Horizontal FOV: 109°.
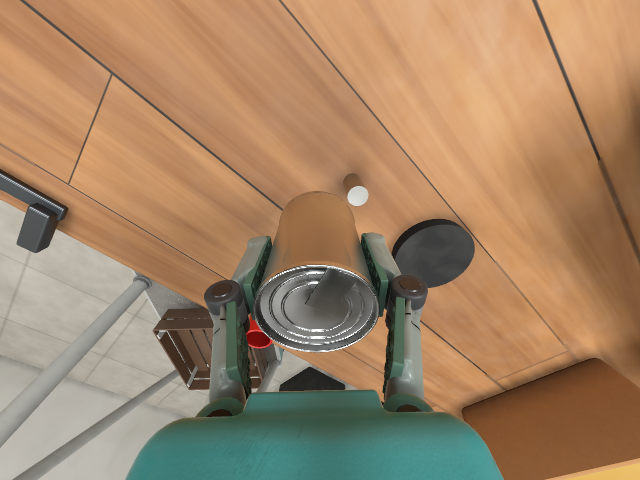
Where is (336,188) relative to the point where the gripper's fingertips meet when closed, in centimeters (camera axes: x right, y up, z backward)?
(2.1, 7.2, -12.7)

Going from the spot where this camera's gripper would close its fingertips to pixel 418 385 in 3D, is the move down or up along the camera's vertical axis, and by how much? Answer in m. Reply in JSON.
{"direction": "down", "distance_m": 0.032}

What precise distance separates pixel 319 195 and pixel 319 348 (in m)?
0.09

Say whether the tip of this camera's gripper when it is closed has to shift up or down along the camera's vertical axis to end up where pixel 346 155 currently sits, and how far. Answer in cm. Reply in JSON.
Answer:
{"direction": "up", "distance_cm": 10.3}

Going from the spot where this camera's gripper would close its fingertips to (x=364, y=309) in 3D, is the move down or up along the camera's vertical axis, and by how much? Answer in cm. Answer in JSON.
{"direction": "down", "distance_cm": 2.0}

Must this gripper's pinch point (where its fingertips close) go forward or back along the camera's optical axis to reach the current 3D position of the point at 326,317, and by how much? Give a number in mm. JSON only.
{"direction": "back", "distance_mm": 24}

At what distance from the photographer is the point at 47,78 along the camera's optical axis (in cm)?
20.8

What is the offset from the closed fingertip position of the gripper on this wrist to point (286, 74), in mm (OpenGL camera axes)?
(-28, 163, -72)

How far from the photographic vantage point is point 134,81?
8.26 inches

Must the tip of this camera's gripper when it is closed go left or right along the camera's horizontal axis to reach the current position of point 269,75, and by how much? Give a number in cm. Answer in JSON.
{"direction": "left", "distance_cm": 4.4}

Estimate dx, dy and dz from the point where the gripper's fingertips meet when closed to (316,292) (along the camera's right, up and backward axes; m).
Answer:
(0.000, -0.010, 0.036)

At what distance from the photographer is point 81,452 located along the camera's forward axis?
1.68 metres

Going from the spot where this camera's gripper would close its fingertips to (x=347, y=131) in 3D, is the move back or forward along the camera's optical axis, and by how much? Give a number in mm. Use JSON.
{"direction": "forward", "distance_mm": 97}

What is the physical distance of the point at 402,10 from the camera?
18.7cm

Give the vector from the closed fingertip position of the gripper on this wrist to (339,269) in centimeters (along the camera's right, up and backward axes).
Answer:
(1.0, 0.2, 4.5)

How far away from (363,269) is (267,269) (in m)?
0.04

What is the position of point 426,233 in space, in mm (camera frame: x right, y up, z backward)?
(128, 8, -276)

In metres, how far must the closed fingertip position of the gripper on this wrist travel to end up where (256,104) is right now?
0.18

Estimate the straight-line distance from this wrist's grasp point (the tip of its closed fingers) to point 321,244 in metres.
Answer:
0.03

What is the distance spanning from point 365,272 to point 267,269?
0.04 meters
